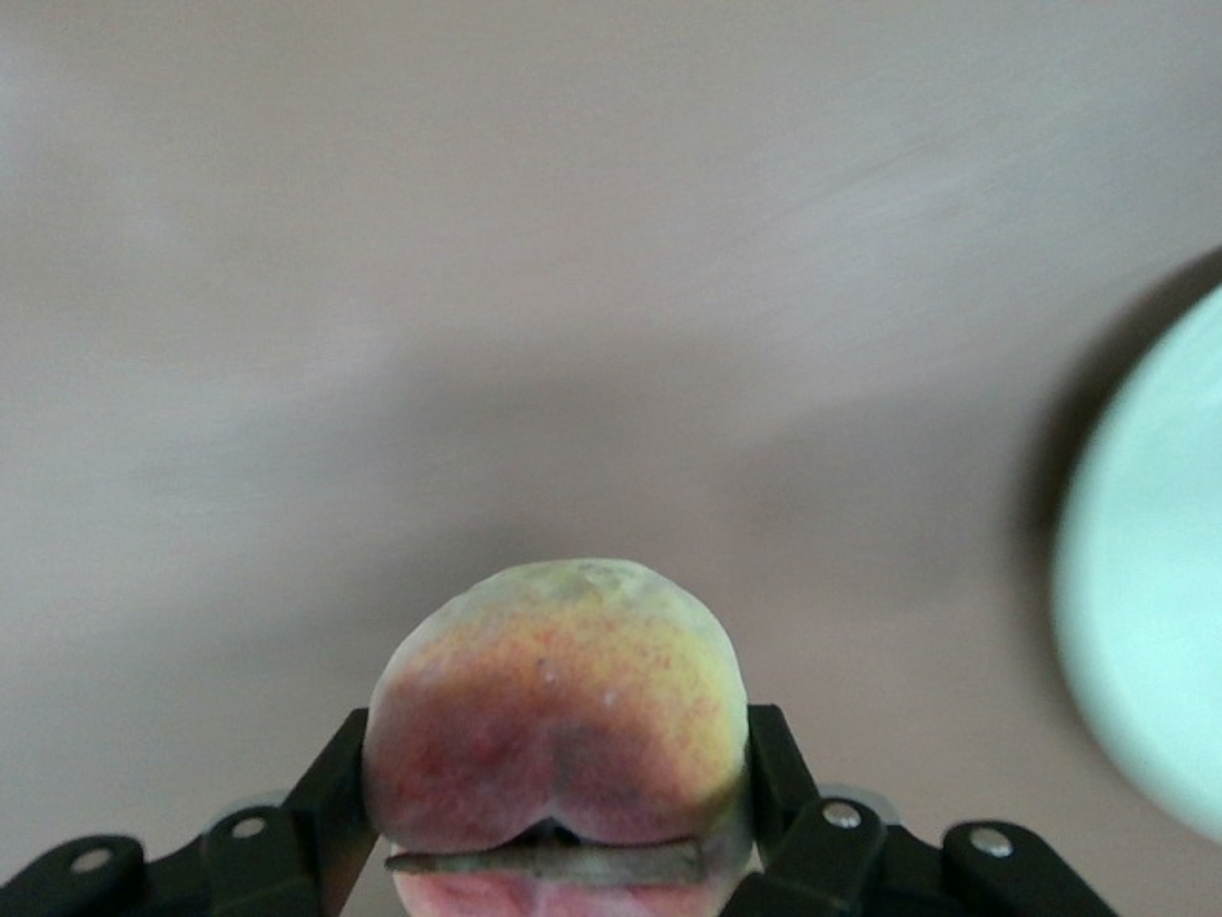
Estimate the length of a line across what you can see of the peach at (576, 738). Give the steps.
Actual span ≈ 6.8 cm
Edges: (365, 738), (745, 738)
Span in pixels = 745 - 365 = 380 px
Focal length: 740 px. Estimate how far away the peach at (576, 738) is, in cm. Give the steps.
Distance from the camera = focal length · actual span / span in pixels = 740 · 6.8 / 380 = 13.2 cm
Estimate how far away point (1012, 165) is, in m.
0.240
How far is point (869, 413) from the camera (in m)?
0.259
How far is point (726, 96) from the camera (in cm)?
24.6
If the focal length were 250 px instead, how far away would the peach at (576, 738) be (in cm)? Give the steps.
Distance from the camera = focal length · actual span / span in pixels = 250 · 6.8 / 380 = 4.5 cm
